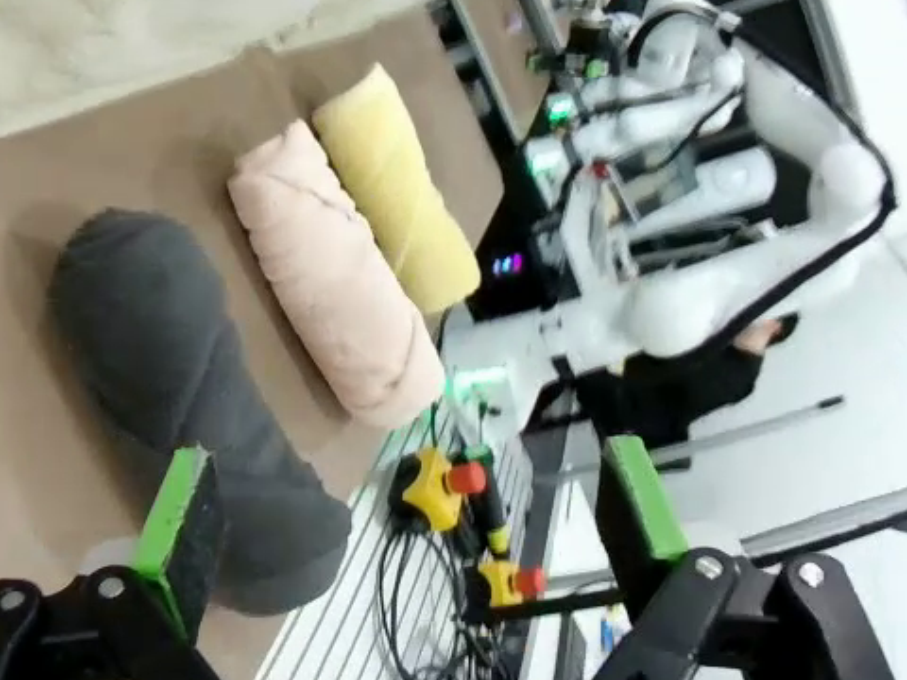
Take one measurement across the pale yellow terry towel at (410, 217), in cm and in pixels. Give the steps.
Actual size ≈ 20.2 cm
Edges: (348, 94), (453, 303)
Apparent size = √((453 − 348)² + (303 − 94)²) = 234 px
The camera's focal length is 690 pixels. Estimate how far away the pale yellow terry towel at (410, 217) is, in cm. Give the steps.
Depth = focal length × actual size / apparent size = 690 × 20.2 / 234 = 59.6 cm
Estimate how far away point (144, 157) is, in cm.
38.4
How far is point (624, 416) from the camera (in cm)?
224.2
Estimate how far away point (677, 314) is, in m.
0.861
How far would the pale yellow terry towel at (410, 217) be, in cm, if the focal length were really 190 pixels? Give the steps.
Depth = focal length × actual size / apparent size = 190 × 20.2 / 234 = 16.4 cm
